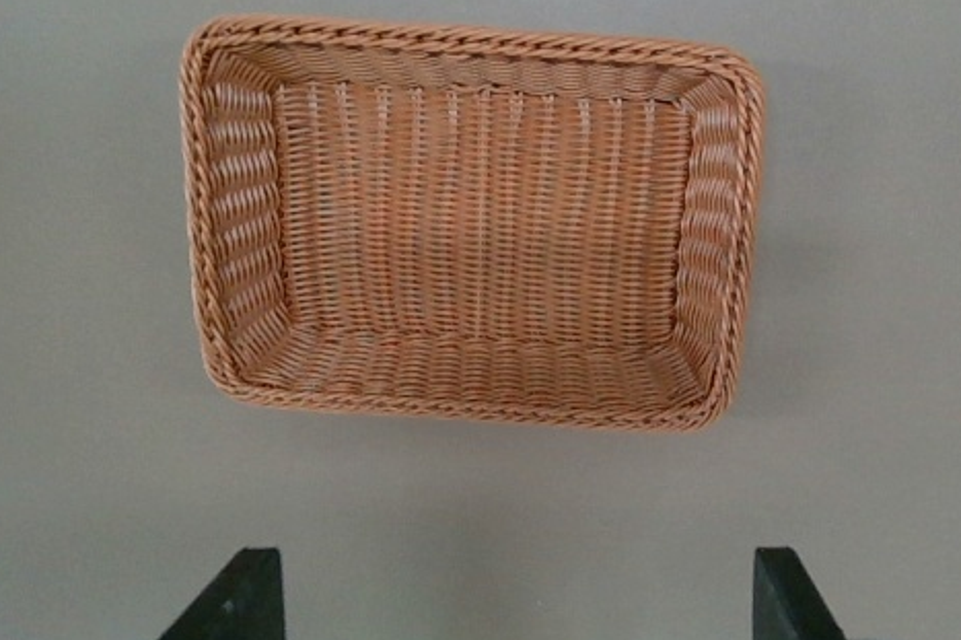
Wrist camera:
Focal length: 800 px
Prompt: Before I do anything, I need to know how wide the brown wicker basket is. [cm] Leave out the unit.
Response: 24.3

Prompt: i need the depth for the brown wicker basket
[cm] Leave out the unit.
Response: 55.0

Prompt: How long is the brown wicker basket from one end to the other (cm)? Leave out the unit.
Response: 34.3

